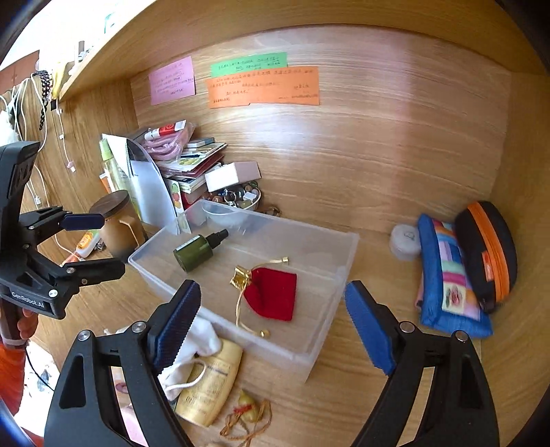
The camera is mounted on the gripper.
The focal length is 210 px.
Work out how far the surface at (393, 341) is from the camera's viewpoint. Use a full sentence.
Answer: Relative to the camera, the surface at (393, 341) sits at a depth of 6.0cm.
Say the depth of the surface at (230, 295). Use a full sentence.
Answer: The distance from the camera to the surface at (230, 295) is 27.7cm.
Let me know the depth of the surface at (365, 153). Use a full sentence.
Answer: The surface at (365, 153) appears at a camera distance of 29.1cm.
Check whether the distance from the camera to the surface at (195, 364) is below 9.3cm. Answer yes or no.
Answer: No
